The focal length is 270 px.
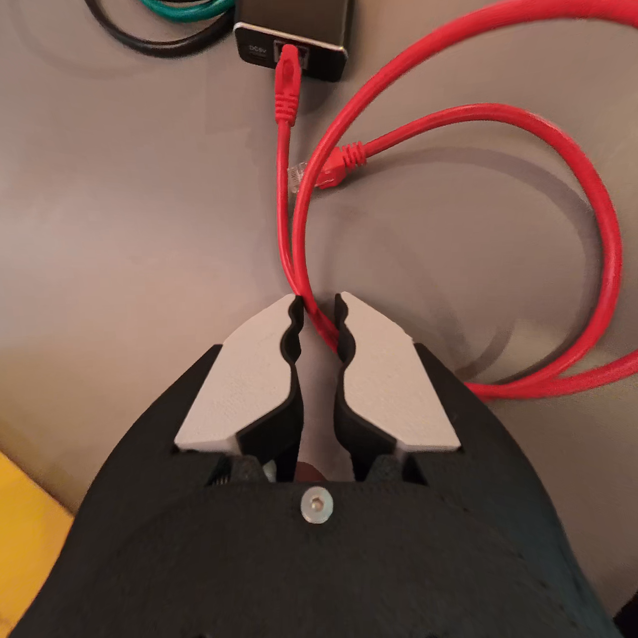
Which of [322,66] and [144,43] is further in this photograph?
[144,43]

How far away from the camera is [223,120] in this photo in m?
0.16

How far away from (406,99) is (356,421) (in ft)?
0.53

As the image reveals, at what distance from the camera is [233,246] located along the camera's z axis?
0.16m

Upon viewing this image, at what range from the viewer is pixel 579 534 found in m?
0.13

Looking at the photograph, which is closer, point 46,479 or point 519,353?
point 519,353

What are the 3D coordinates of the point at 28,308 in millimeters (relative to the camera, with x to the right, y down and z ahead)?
(-201, -7, 185)

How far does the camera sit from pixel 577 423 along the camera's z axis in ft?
0.42

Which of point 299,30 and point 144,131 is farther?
point 144,131

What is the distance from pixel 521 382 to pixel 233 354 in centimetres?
13.1

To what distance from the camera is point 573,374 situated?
0.416 ft

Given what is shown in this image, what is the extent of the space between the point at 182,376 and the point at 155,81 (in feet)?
0.63

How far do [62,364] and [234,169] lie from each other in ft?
0.57

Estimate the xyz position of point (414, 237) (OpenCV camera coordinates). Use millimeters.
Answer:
(50, -42, 139)

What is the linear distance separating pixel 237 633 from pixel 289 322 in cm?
7.8

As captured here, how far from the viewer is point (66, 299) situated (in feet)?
0.59

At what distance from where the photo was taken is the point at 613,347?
0.407 feet

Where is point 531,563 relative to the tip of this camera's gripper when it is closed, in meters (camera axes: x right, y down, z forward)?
(0.035, 0.052, -0.098)

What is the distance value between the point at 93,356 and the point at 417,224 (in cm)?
21.6

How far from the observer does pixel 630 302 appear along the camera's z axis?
123mm

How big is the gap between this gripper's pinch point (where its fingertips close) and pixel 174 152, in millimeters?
128

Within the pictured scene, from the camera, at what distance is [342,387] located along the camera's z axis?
0.08 metres

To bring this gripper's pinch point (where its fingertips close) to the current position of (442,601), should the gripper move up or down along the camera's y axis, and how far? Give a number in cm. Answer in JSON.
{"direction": "down", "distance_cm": 5.2}

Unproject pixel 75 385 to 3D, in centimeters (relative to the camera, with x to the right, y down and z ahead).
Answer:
(-16.2, 4.5, 17.9)

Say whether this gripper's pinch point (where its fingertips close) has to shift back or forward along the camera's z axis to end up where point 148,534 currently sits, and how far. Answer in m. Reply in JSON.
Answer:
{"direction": "back", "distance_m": 0.097}

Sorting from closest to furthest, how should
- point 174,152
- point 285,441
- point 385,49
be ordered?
point 285,441 < point 385,49 < point 174,152

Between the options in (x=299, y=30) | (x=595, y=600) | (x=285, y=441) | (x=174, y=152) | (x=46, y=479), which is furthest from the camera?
(x=46, y=479)
